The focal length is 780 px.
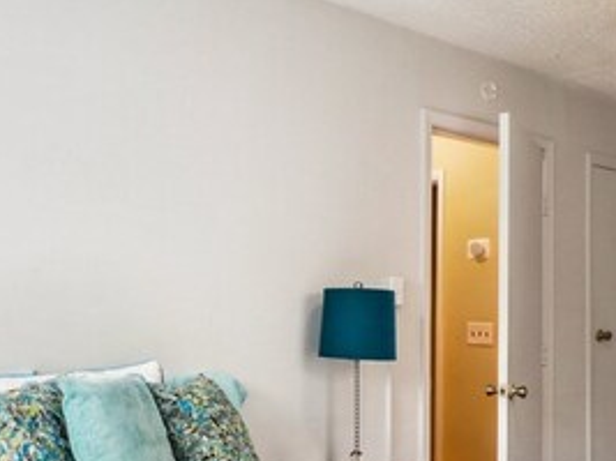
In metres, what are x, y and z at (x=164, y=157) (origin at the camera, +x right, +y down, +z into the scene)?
(-0.50, -0.25, 2.69)

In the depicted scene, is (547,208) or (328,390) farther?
(547,208)

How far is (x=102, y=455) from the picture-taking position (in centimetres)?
179

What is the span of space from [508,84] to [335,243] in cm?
144

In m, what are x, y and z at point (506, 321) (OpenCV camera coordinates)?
(0.77, 0.37, 3.10)

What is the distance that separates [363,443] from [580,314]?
5.66ft

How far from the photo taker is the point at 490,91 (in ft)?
13.0

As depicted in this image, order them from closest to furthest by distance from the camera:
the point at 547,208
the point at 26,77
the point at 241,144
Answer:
the point at 26,77, the point at 241,144, the point at 547,208

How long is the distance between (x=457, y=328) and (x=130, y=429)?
2.96 metres

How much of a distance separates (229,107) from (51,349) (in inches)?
43.8

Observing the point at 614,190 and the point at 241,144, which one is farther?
the point at 614,190

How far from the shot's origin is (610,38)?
3.73 m

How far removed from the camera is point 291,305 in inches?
120

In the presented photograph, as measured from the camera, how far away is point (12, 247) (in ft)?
7.56

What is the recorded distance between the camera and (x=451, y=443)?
4500mm

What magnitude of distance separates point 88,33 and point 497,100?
2.18 m

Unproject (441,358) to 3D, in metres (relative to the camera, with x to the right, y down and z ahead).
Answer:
(0.78, 0.76, 4.60)

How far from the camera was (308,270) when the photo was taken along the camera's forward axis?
312 cm

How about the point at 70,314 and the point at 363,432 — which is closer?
the point at 70,314

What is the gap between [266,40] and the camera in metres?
3.06

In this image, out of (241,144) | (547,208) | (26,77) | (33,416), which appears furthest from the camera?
(547,208)

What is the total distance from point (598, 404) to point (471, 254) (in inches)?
43.1

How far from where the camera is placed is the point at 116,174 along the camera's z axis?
8.40ft
